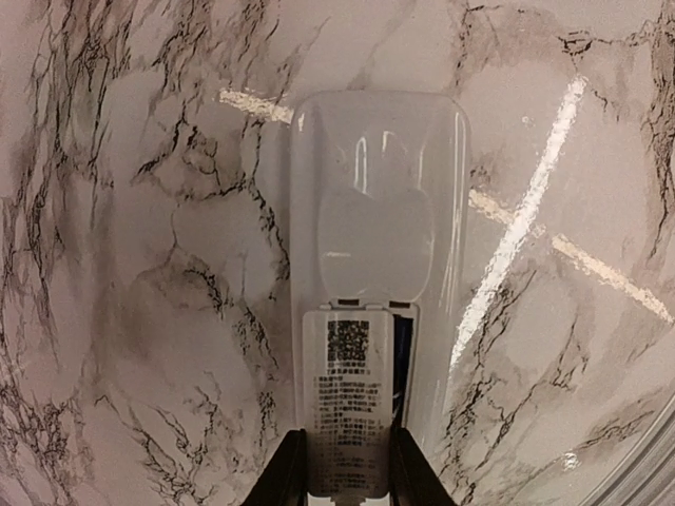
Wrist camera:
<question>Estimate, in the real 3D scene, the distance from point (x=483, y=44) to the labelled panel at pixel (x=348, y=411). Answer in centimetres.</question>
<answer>I'd say 11.4 centimetres.</answer>
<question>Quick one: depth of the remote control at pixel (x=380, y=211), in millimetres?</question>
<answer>Its depth is about 92 millimetres.</answer>
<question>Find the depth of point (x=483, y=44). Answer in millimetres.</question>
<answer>It's roughly 89 millimetres from the lens.</answer>
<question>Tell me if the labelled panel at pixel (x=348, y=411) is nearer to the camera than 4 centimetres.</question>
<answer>nope</answer>
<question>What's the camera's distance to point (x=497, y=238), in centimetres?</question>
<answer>Point (x=497, y=238) sits about 10.5 centimetres away.</answer>
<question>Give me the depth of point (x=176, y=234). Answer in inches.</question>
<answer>It's 4.6 inches away.</answer>
